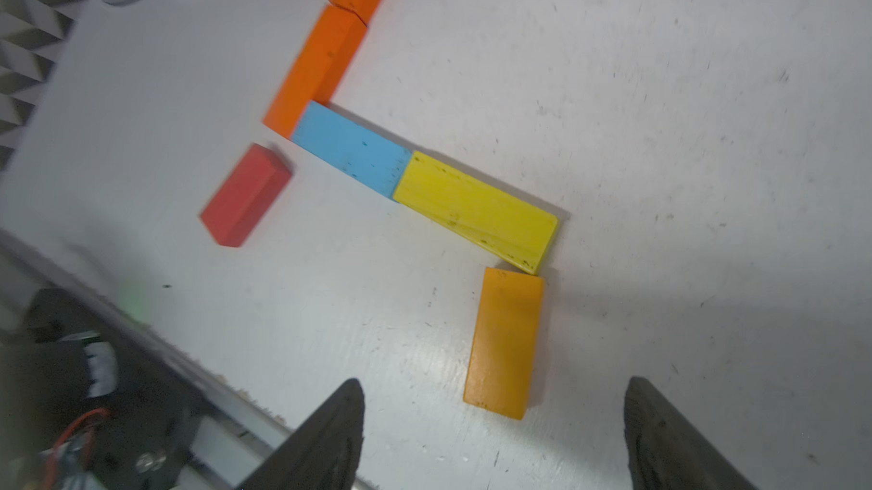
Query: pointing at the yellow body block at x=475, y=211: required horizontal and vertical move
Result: 4 mm to the left and 15 mm up
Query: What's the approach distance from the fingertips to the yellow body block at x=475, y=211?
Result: 86 mm
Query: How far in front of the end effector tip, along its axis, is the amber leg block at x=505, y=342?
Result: 45 mm
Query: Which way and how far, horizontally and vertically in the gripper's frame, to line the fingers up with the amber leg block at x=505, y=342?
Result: 9 mm to the right and 27 mm down
